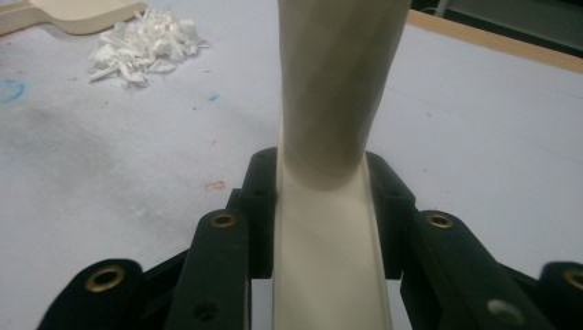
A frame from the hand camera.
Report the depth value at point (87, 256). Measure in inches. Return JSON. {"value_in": 7.4}
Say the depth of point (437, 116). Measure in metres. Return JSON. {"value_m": 0.285}
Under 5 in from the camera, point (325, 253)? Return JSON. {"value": true}
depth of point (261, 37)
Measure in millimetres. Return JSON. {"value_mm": 367}
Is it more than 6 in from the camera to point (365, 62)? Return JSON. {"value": false}
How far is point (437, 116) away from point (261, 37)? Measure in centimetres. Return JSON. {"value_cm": 22.4}
